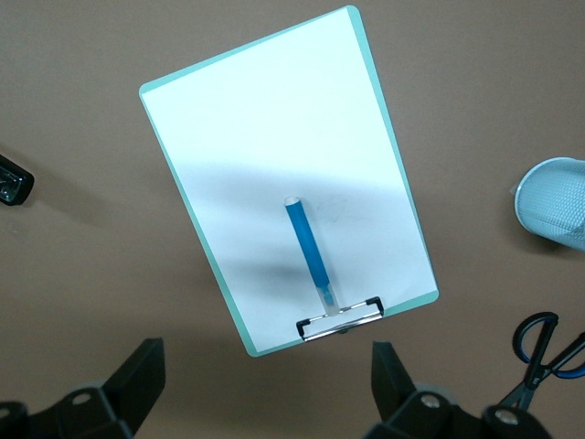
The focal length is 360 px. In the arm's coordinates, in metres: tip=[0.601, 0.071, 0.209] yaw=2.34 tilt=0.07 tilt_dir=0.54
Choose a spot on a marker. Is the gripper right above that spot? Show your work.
Marker: pixel (308, 251)
Going straight down, the gripper lands at: (285, 241)
Offset right in the image ~ 0.024 m
Offset up in the image ~ -0.008 m
Image right, in the arm's axes = (cos(yaw), sin(yaw)) = (cos(2.34), sin(2.34)) = (-0.696, 0.718)
Image up, in the arm's axes = (-sin(yaw), cos(yaw)) = (-0.718, -0.696)
Move = offset right * image right + offset up * image up = 0.024 * (-0.696, 0.718) + (-0.008) * (-0.718, -0.696) = (-0.011, 0.023) m
Goal = tip + move = (0.601, 0.071) + (-0.011, 0.023) = (0.590, 0.094) m
Distance to move = sqrt((-0.011)**2 + 0.023**2) = 0.025 m
Lined up (within 0.02 m)? 0.025 >= 0.02, so no
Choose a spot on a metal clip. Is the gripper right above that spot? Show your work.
Metal clip: pixel (341, 316)
Going straight down, the gripper lands at: (285, 241)
Offset right in the image ~ 0.060 m
Offset up in the image ~ -0.085 m
Image right, in the arm's axes = (cos(yaw), sin(yaw)) = (cos(2.34), sin(2.34)) = (-0.696, 0.718)
Image up, in the arm's axes = (-sin(yaw), cos(yaw)) = (-0.718, -0.696)
Move = offset right * image right + offset up * image up = 0.060 * (-0.696, 0.718) + (-0.085) * (-0.718, -0.696) = (0.019, 0.102) m
Goal = tip + move = (0.601, 0.071) + (0.019, 0.102) = (0.620, 0.173) m
Distance to move = sqrt(0.019**2 + 0.102**2) = 0.104 m
Lined up (within 0.02 m)? 0.104 >= 0.02, so no
